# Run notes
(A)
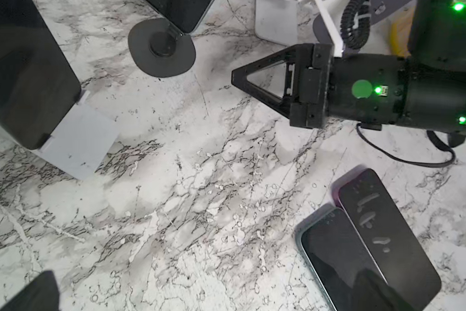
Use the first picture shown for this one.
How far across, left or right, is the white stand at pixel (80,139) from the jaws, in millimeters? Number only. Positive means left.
122

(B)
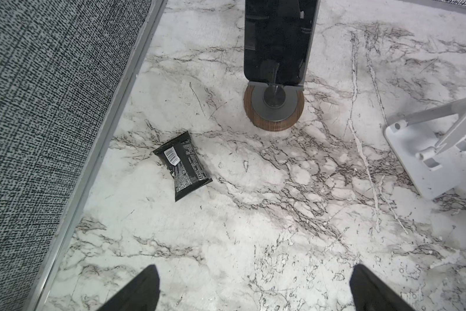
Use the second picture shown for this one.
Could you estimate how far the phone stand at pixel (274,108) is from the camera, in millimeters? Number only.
297

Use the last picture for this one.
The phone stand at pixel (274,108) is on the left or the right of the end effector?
right

